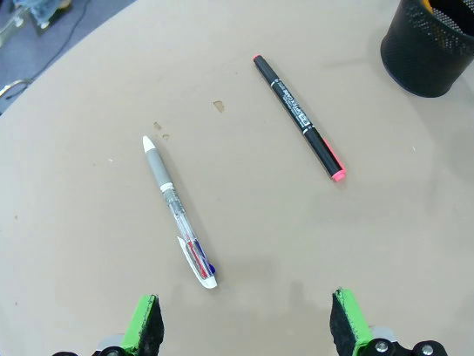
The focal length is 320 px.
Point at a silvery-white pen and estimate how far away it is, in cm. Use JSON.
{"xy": [179, 214], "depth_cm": 25.3}
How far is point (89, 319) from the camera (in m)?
0.263
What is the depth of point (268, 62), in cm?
26.4
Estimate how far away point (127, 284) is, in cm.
26.1
